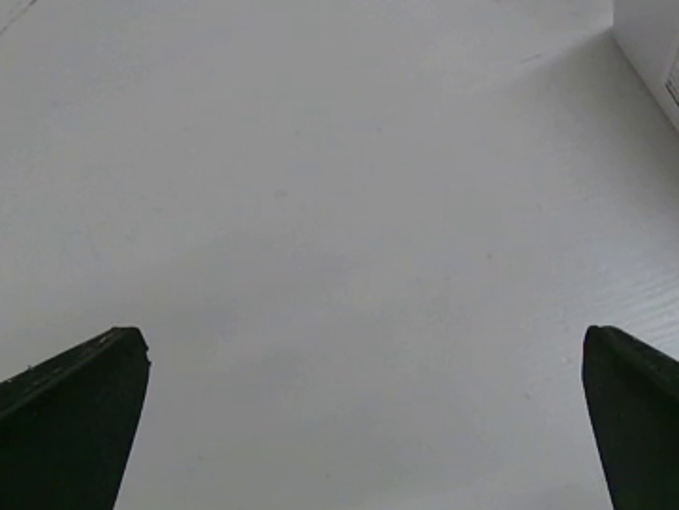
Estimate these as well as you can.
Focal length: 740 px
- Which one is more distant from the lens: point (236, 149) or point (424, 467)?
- point (236, 149)
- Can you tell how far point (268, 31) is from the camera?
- 438 mm
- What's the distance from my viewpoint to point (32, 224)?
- 428 mm
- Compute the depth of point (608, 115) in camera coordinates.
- 359 mm
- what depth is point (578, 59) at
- 376 mm
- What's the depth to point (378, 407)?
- 333 mm
